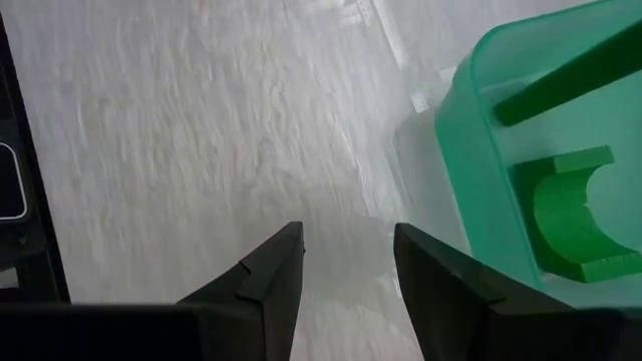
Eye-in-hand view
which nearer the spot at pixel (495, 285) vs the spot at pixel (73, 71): The spot at pixel (495, 285).
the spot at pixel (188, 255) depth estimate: 19.0 centimeters.
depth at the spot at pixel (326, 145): 19.2 centimeters.
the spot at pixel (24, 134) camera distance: 18.9 centimeters.
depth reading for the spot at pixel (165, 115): 19.5 centimeters.
